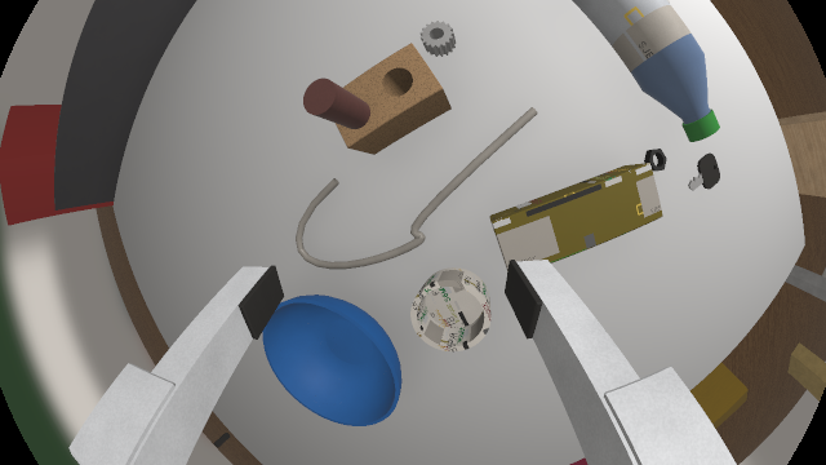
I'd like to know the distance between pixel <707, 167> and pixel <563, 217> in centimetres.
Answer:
17 cm
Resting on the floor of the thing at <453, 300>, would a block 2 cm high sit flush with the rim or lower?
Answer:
yes
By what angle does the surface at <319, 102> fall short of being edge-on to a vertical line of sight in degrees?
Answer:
90°
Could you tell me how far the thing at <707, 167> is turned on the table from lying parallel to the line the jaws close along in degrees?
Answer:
29°
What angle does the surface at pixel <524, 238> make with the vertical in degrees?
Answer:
90°
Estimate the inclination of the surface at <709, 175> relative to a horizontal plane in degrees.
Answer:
0°
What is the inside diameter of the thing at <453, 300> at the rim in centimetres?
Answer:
5 cm
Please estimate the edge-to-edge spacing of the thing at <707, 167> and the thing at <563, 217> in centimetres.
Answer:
6 cm
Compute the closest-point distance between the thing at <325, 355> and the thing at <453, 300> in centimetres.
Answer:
2 cm
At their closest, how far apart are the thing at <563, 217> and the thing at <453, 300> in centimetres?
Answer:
2 cm
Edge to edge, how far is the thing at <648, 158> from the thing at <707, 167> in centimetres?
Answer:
4 cm
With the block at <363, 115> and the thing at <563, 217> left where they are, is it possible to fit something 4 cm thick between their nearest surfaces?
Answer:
yes
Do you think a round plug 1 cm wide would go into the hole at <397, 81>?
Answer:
yes
